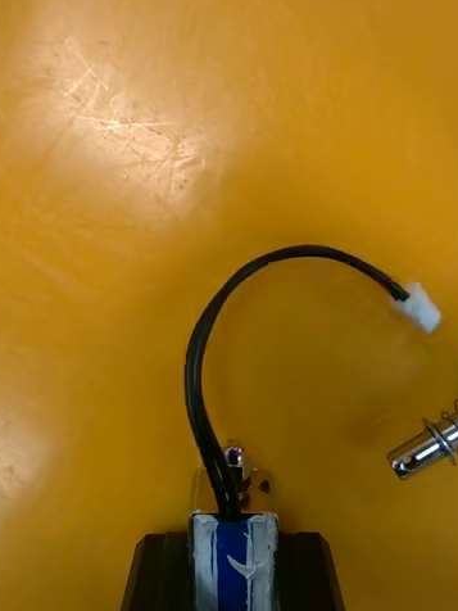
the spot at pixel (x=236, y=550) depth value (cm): 8.7
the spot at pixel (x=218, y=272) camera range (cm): 9.2
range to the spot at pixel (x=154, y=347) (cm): 9.4
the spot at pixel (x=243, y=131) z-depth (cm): 8.9
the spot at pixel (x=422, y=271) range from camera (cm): 9.2
